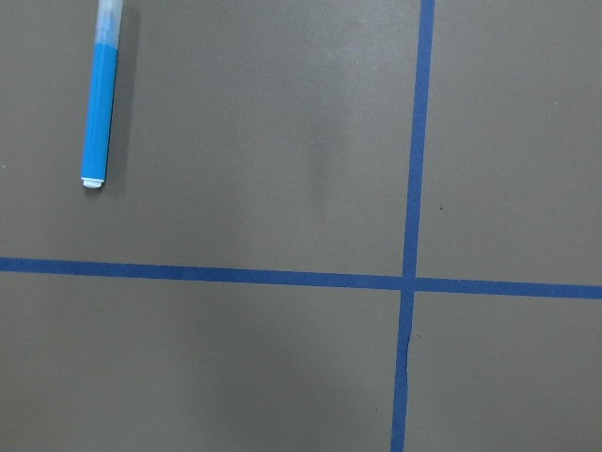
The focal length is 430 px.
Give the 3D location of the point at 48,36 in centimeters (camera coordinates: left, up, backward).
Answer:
(17.9, 13.3, -30.7)

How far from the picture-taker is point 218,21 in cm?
31.2

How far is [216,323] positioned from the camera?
0.317 meters

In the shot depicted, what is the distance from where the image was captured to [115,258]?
31.3cm

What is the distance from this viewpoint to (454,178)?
0.321 m

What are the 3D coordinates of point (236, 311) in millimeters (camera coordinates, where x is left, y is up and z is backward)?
(47, -63, -318)

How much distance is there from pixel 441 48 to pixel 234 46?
0.495 feet

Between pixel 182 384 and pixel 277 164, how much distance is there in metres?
0.176

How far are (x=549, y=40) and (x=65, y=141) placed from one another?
361 millimetres

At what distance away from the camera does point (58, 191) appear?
31.0 centimetres

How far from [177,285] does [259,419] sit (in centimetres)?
11.6

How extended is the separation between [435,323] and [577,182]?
0.150 m

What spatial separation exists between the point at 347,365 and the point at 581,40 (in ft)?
0.978

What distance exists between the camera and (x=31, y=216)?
0.310 meters

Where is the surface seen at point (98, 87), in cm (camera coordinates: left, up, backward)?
(13.9, 9.4, -29.7)

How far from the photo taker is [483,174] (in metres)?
0.321

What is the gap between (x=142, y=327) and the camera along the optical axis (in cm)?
31.5

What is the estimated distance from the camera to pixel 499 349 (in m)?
0.325
